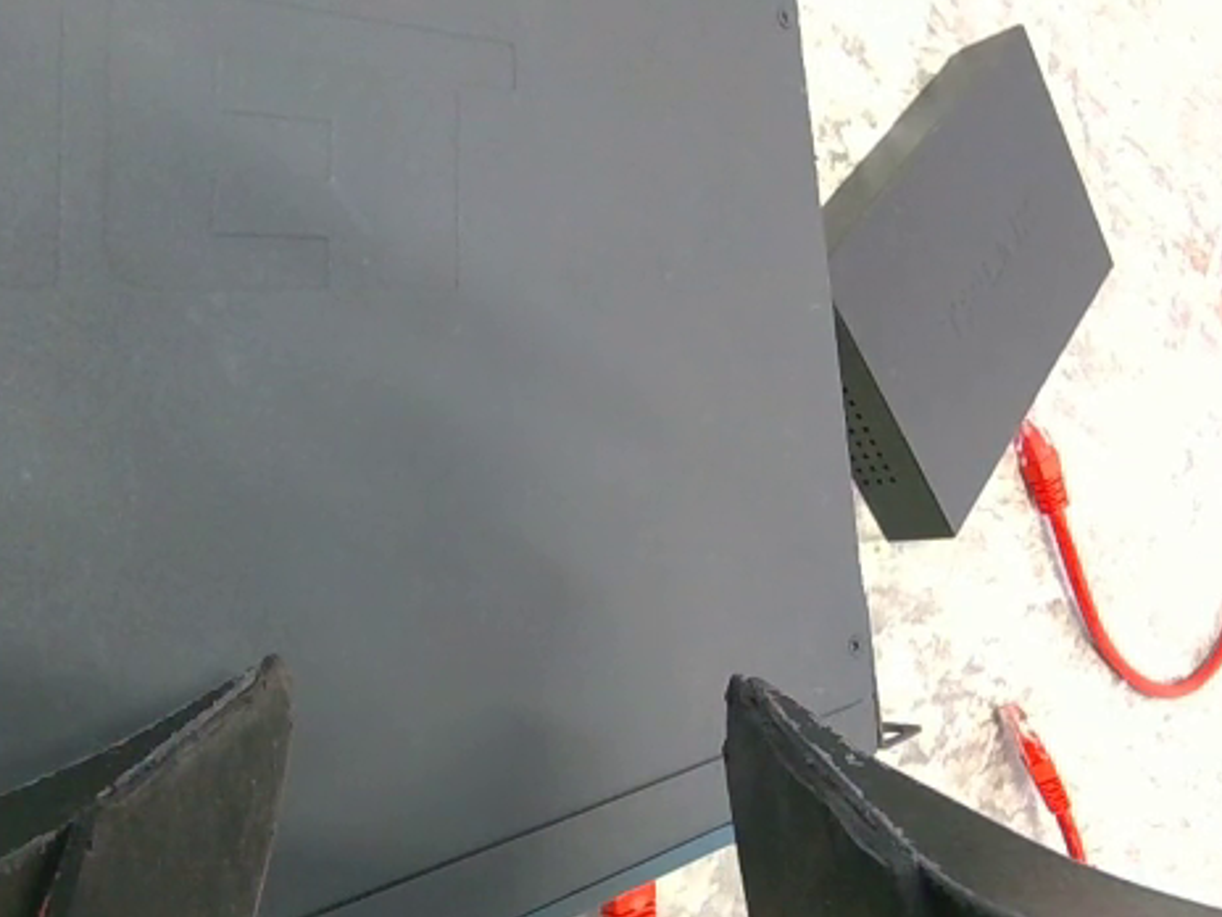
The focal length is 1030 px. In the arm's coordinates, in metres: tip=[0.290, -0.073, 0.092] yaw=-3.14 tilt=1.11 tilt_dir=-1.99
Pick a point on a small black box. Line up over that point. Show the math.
Small black box: at (967, 259)
Going straight down, the gripper lands at: (375, 684)
Offset right in the image ≈ 0.216 m
Offset up in the image ≈ 0.133 m
Image right, in the arm's axes = (cos(yaw), sin(yaw)) = (cos(-3.14), sin(-3.14)) = (-1.000, -0.002)
Image up, in the arm's axes = (-sin(yaw), cos(yaw)) = (0.002, -1.000)
Move = offset right × image right + offset up × image up = 0.216 × (-1.000, -0.002) + 0.133 × (0.002, -1.000) = (-0.216, -0.133) m
Goal = tip + move = (0.290, -0.073) + (-0.216, -0.133) = (0.074, -0.206) m
Distance to move = √((-0.216)² + (-0.133)²) = 0.254 m
Lined up already (within 0.02 m)? 0.254 ≥ 0.02, so no
